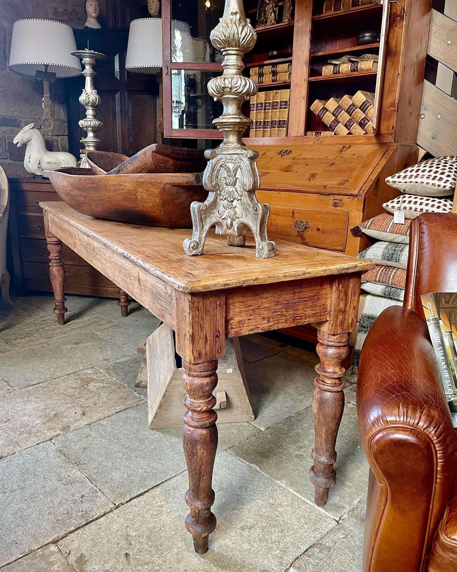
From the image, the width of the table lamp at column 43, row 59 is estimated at 0.41 m.
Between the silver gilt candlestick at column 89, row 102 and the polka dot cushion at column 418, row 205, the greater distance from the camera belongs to the silver gilt candlestick.
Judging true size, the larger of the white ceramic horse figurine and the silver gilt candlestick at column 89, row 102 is the silver gilt candlestick.
